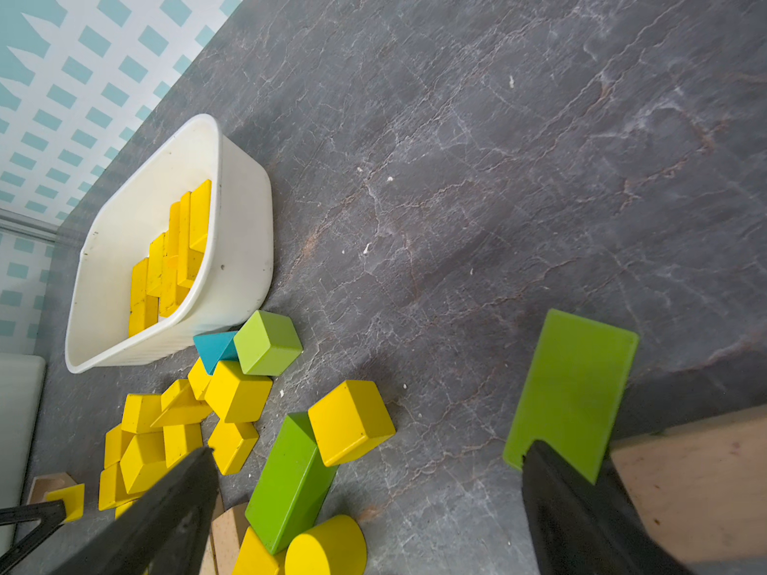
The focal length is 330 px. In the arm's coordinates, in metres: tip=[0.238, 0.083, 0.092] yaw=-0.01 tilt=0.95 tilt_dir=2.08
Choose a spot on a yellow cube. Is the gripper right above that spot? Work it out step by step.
Yellow cube: at (350, 420)
Going straight down, the gripper lands at: (463, 445)
Offset right in the picture ~ -0.047 m
Offset up in the picture ~ 0.011 m
Picture right, in the arm's axes = (cos(yaw), sin(yaw)) = (cos(-0.01), sin(-0.01)) = (1.000, -0.010)
Picture up, in the arm's axes = (-sin(yaw), cos(yaw)) = (0.010, 1.000)
Move = offset right * picture right + offset up * picture up = -0.047 * (1.000, -0.010) + 0.011 * (0.010, 1.000) = (-0.047, 0.011) m
Goal = tip + move = (0.238, 0.083) + (-0.047, 0.011) = (0.191, 0.094) m
Distance to move = sqrt((-0.047)**2 + 0.011**2) = 0.048 m
Lined up (within 0.02 m)? 0.048 >= 0.02, so no
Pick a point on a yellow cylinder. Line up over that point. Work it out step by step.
Yellow cylinder: at (328, 553)
Going straight down, the gripper lands at: (463, 445)
Offset right in the picture ~ -0.062 m
Offset up in the picture ~ -0.046 m
Picture right, in the arm's axes = (cos(yaw), sin(yaw)) = (cos(-0.01), sin(-0.01)) = (1.000, -0.010)
Picture up, in the arm's axes = (-sin(yaw), cos(yaw)) = (0.010, 1.000)
Move = offset right * picture right + offset up * picture up = -0.062 * (1.000, -0.010) + (-0.046) * (0.010, 1.000) = (-0.062, -0.045) m
Goal = tip + move = (0.238, 0.083) + (-0.062, -0.045) = (0.176, 0.038) m
Distance to move = sqrt((-0.062)**2 + (-0.045)**2) = 0.077 m
Lined up already (within 0.02 m)? 0.077 >= 0.02, so no
